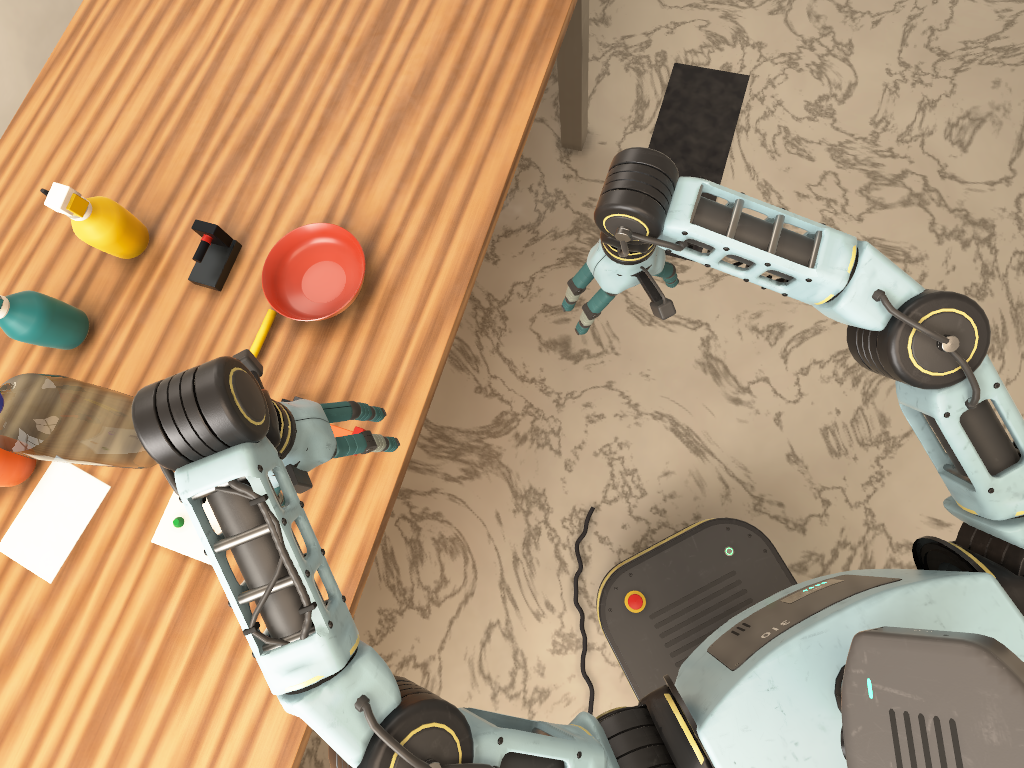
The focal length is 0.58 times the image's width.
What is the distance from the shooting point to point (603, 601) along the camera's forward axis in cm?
137.7

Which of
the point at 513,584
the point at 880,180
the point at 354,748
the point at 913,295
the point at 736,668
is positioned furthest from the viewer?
the point at 880,180

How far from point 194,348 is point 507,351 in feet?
3.004

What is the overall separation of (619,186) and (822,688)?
0.499 m

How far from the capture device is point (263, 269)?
1.075 meters

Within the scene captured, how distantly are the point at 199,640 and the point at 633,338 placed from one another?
4.303 ft

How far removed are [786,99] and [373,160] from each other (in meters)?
1.474

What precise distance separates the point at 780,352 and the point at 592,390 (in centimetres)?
54.7

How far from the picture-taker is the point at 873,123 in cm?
189.2

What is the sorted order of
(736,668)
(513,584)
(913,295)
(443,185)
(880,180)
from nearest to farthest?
(913,295)
(736,668)
(443,185)
(513,584)
(880,180)

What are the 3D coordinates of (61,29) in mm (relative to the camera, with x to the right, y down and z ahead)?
(-1652, -1300, 2213)

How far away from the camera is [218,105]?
1.255m

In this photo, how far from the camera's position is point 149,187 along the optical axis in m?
1.218

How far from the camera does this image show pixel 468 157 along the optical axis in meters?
1.153

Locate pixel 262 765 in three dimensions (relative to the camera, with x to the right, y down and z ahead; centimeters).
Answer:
(-37.4, 57.2, 90.5)

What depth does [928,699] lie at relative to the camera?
372mm

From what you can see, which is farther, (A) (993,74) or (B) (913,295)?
(A) (993,74)

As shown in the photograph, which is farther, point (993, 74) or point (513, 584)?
point (993, 74)

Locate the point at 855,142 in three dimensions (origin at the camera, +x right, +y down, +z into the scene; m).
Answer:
(1.071, -0.753, 1.882)

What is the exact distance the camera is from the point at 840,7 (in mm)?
2020

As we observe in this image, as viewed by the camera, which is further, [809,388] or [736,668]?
[809,388]

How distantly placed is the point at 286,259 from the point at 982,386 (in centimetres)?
104.0

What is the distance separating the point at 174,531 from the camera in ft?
3.314
